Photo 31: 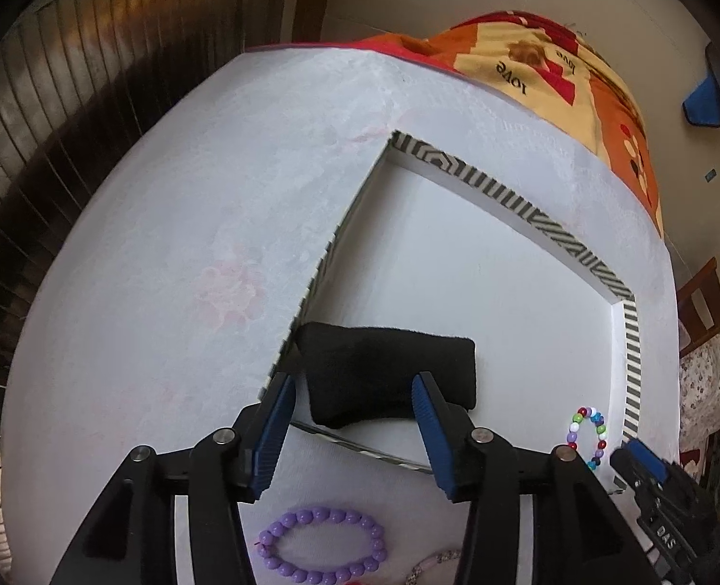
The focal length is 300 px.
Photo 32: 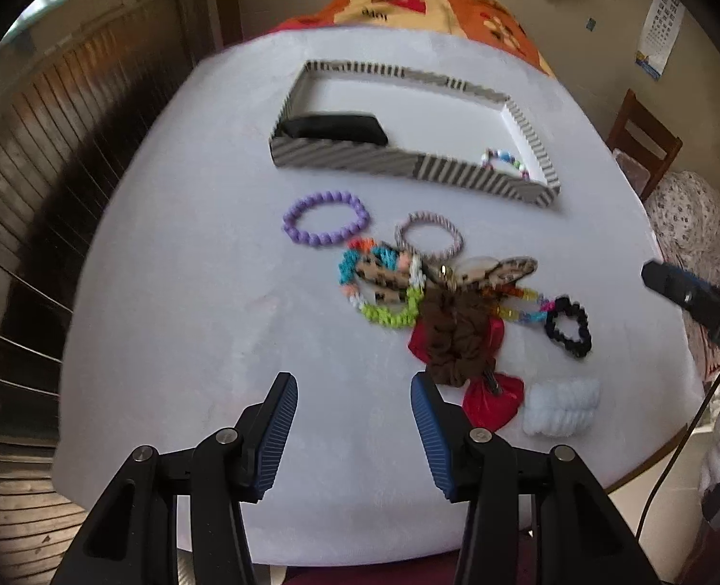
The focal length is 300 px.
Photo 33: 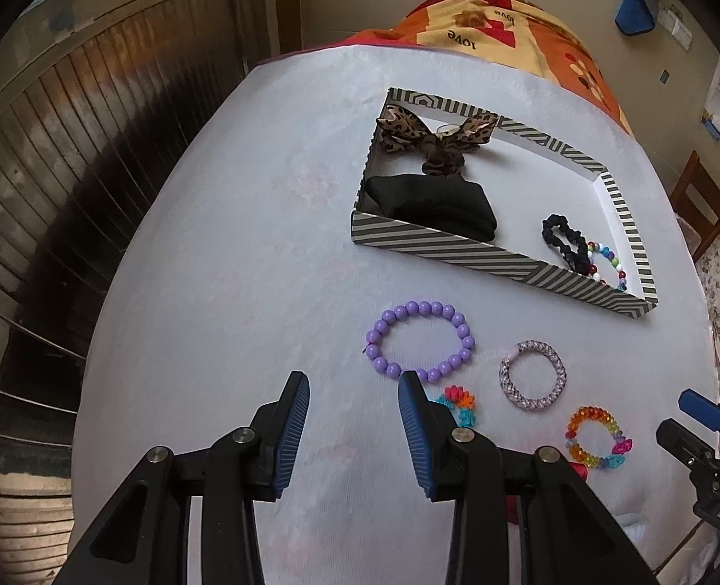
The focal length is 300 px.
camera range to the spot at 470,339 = 0.192 meters
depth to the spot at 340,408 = 0.173 meters
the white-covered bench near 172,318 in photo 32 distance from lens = 0.207 meters
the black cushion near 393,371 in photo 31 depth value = 0.140 meters
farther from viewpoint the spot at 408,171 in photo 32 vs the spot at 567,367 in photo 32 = The spot at 408,171 in photo 32
